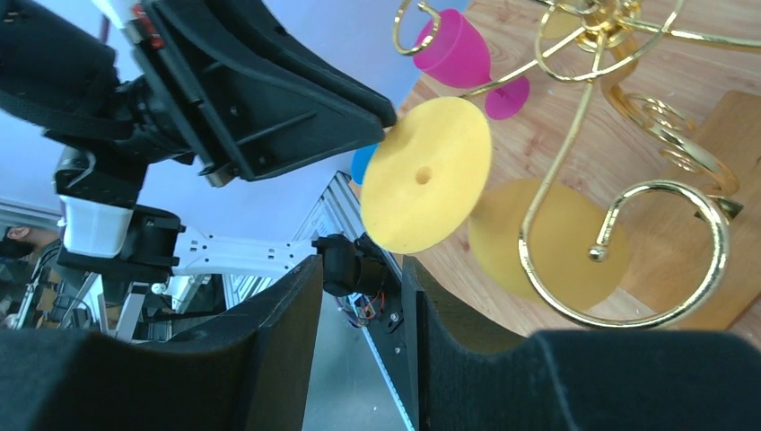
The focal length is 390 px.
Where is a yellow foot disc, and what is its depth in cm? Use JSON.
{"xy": [426, 174], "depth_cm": 17.3}
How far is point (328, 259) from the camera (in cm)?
58.7
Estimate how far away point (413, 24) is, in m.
0.755
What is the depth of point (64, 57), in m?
0.215
